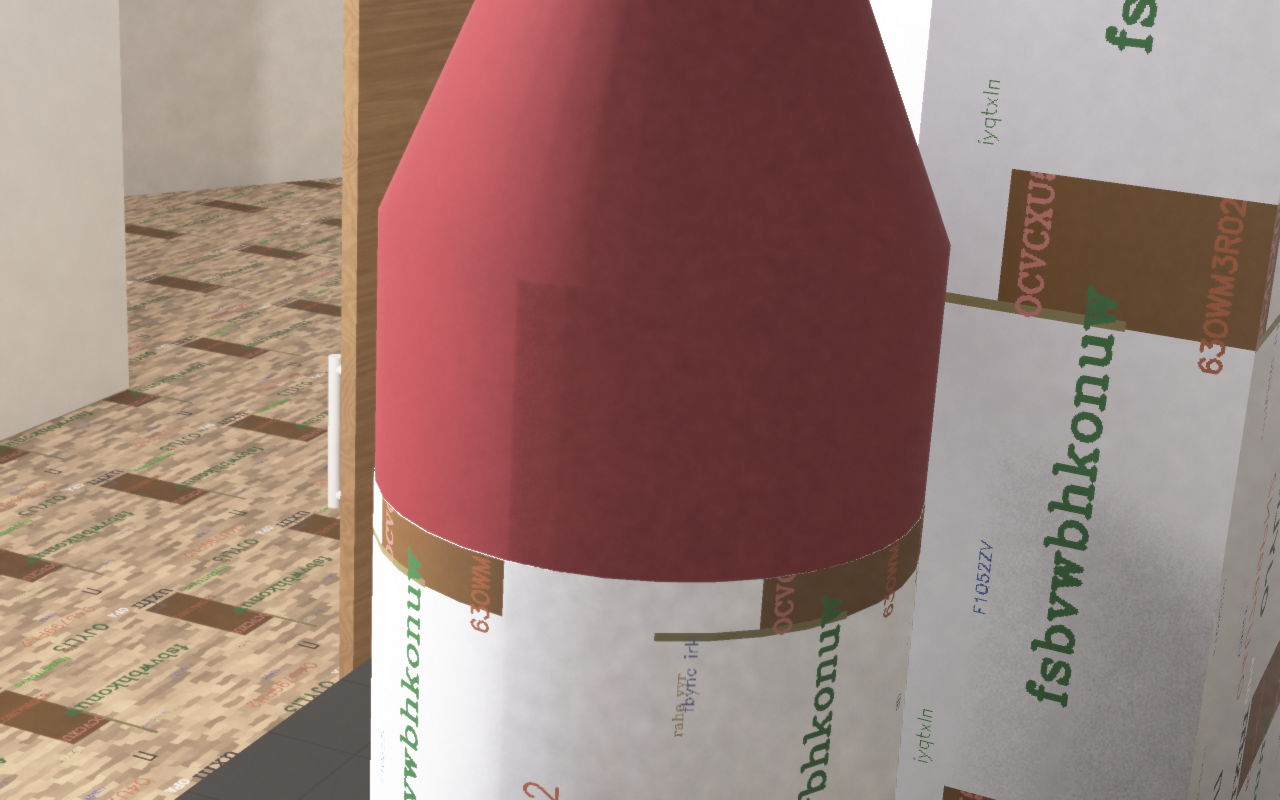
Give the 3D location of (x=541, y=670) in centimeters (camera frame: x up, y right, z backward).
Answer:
(-3.4, -1.2, -24.7)

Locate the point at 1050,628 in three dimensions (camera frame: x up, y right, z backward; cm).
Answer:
(-3.5, 6.3, -30.7)

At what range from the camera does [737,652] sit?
0.246 metres

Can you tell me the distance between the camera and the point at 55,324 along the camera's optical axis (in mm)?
2560

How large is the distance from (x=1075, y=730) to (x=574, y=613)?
0.103m

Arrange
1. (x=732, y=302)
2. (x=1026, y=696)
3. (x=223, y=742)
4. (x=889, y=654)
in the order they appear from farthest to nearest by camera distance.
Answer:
(x=223, y=742), (x=1026, y=696), (x=889, y=654), (x=732, y=302)

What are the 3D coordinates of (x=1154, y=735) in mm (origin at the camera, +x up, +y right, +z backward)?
(-51, 78, -304)

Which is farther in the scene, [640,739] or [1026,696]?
[1026,696]

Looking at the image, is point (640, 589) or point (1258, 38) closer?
point (640, 589)

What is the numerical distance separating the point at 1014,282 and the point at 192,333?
280.8cm

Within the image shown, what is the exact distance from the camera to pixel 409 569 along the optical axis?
258 millimetres

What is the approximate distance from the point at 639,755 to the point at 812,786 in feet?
0.082

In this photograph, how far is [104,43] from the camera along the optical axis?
255.6 cm

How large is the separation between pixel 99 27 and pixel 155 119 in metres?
1.348

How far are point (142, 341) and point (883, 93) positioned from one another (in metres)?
2.811

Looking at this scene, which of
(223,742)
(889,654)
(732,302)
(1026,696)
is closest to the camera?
(732,302)

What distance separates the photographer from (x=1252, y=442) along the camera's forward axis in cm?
29.7

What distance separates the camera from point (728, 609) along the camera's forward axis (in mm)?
244

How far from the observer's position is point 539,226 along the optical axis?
0.768 ft

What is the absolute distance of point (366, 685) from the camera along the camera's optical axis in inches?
21.49

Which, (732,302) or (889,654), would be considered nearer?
(732,302)

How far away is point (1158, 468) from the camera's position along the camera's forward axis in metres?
0.293

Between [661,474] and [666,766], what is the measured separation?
3.9 centimetres
